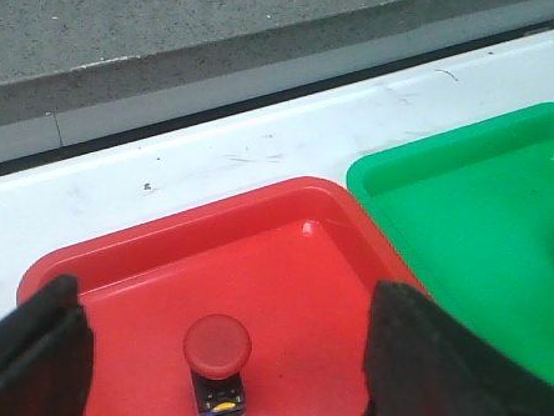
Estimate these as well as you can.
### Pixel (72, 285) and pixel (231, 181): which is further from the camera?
pixel (231, 181)

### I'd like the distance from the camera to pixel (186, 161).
55.3cm

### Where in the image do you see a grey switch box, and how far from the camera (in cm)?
not in the image

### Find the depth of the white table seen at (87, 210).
50.6cm

